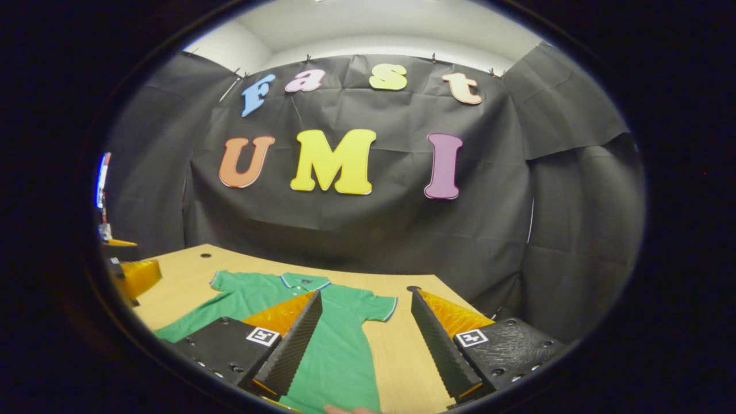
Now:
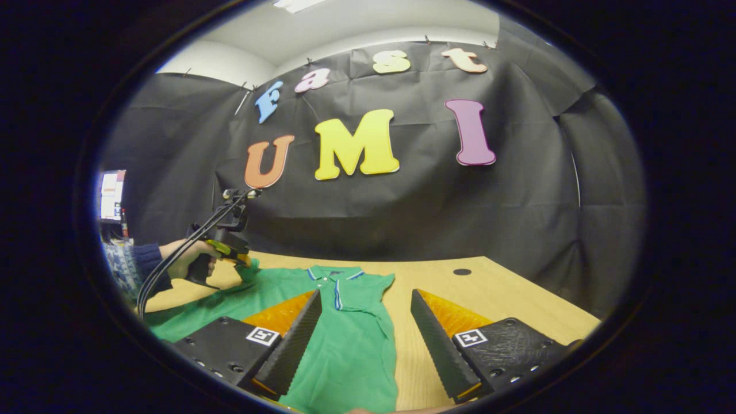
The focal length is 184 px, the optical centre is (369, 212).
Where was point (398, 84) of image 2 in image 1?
[388, 103]
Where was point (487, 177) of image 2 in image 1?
[447, 209]
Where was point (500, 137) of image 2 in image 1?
[469, 174]
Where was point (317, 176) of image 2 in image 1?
[293, 185]
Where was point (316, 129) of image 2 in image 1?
[298, 136]
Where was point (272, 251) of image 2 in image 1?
[242, 251]
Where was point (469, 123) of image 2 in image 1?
[444, 159]
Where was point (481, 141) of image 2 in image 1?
[450, 177]
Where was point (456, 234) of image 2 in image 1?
[410, 253]
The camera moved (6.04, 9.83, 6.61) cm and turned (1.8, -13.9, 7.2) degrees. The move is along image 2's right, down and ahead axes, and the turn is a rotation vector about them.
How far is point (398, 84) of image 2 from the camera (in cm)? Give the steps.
Same point in image 1: (388, 103)
Lens distortion: too large to triangulate
Estimated depth ≈ 65.0 cm
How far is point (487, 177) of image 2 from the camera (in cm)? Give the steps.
Same point in image 1: (447, 209)
Lens distortion: too large to triangulate
Estimated depth ≈ 54.9 cm
